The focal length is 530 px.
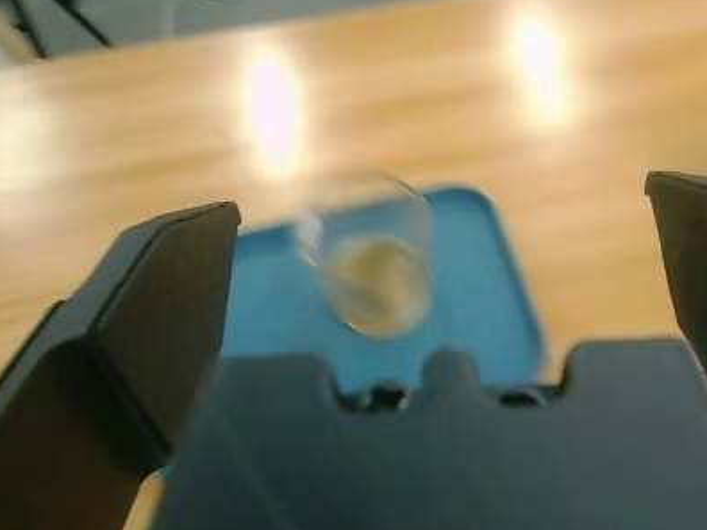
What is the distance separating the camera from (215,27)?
5.966ft

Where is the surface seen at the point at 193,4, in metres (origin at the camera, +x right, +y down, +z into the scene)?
(-0.546, -0.901, 1.897)

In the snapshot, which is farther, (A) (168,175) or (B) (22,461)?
(A) (168,175)

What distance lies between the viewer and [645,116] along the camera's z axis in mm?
399

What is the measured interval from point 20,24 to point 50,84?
982 mm

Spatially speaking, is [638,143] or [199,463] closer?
[199,463]

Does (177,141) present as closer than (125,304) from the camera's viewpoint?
No

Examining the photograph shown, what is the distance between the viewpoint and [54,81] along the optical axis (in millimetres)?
540

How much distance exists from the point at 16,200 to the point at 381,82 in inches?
12.24

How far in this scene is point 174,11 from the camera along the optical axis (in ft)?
6.214

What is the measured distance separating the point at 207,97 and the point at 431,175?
0.223m

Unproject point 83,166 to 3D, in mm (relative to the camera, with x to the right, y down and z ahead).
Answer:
(-221, -82, 475)

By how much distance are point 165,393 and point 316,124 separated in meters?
0.389

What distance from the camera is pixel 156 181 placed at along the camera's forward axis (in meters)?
0.452

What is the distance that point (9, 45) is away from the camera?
1081mm

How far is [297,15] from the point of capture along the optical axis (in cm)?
178.4

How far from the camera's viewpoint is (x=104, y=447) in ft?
0.282

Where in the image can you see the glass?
[366, 250]
